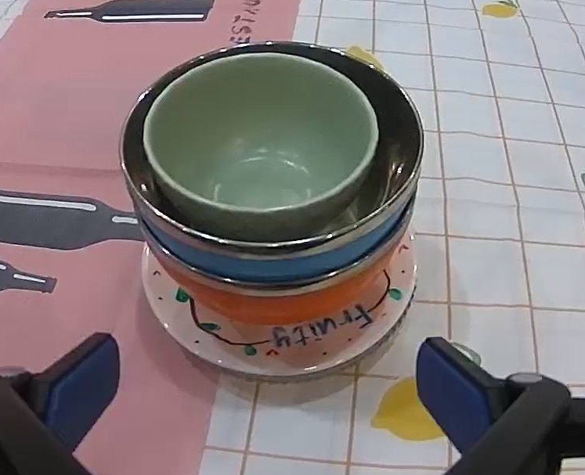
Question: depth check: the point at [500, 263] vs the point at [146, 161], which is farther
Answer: The point at [500, 263]

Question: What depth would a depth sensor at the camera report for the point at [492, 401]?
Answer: 9.9 cm

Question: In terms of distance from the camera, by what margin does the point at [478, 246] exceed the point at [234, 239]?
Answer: 12.8 cm

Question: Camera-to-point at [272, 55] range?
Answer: 26.4 cm

